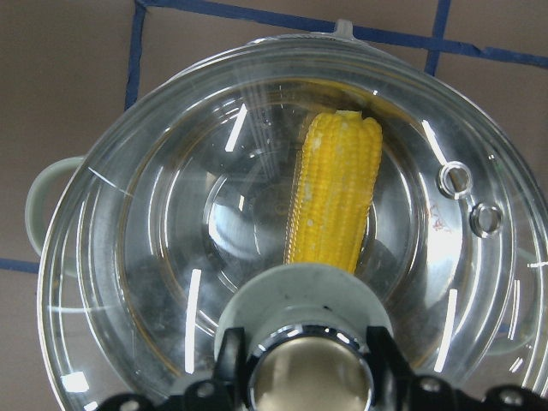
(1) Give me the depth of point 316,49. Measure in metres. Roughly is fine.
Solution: 0.20 m.
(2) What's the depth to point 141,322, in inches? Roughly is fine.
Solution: 10 in.
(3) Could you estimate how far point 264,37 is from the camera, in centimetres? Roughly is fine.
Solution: 32 cm.
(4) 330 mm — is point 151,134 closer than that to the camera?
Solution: Yep.
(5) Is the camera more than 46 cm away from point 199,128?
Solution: Nope.
